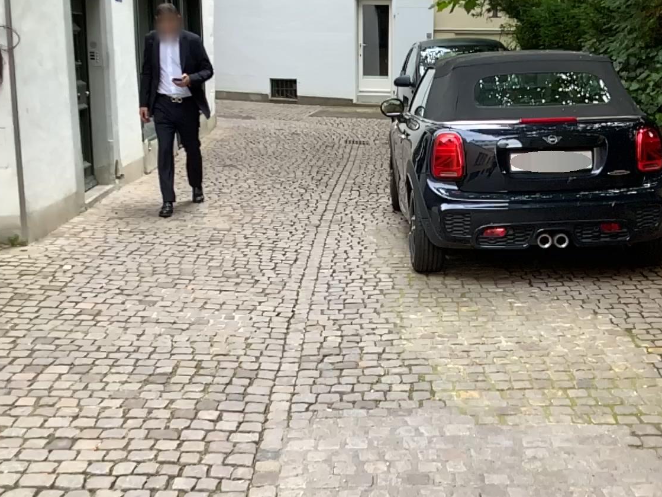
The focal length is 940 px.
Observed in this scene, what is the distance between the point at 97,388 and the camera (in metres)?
4.21

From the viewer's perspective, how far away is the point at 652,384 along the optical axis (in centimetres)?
416

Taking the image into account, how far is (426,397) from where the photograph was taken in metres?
4.09

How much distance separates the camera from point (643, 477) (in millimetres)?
3265

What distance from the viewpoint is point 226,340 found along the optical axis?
4.93m

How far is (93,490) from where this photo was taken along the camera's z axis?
10.7 ft

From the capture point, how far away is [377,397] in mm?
4102

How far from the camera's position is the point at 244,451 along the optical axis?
3.58m
